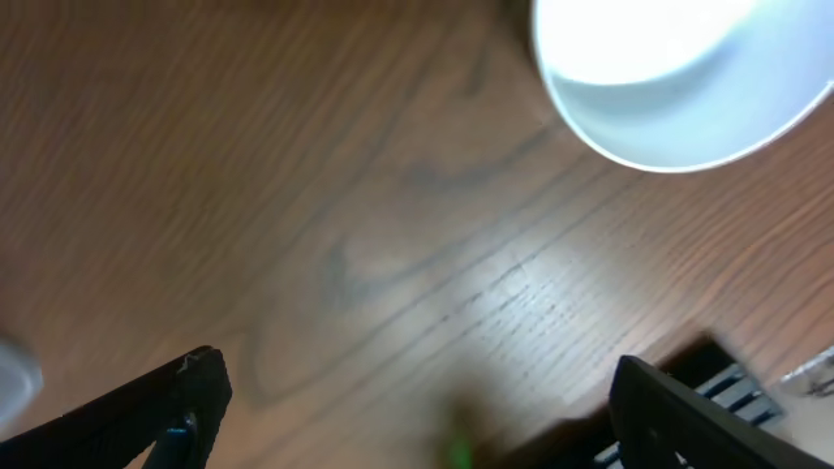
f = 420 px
how do i move the hand so it points straight at the white bowl located at [675, 102], left/right and up/down
Measure in cm.

Right 11.9 centimeters and up 4.6 centimeters

Checking: how far is the white bowl located at [675, 102] from my camera right now in cm?

Approx. 19.1 centimeters

